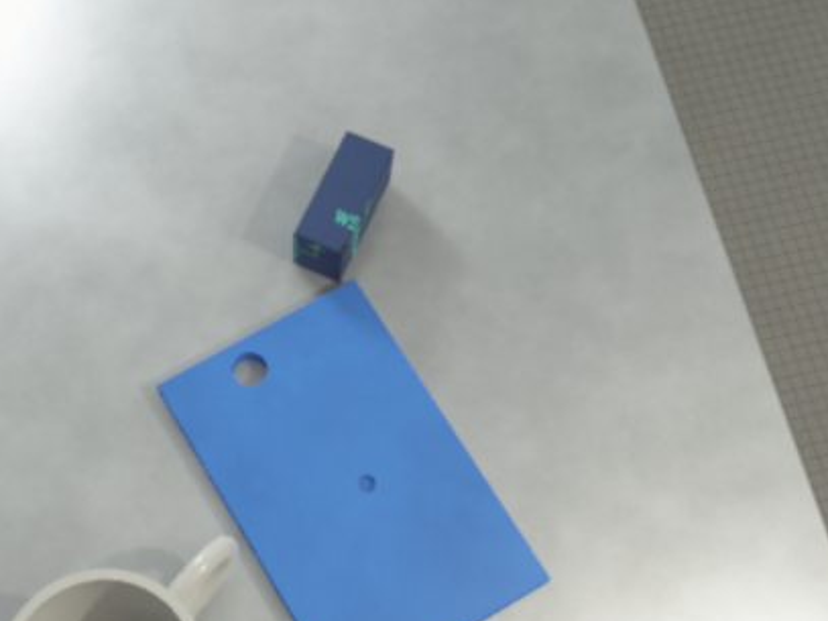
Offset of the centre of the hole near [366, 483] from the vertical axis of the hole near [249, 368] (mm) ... 81mm
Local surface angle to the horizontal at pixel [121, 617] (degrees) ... 82°
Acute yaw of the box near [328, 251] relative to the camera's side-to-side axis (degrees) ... 67°
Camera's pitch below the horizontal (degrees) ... 66°
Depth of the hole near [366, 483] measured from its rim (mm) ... 3mm
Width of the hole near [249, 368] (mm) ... 17mm
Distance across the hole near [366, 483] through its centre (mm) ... 9mm
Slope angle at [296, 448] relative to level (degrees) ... 0°
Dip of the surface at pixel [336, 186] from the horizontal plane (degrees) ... 0°
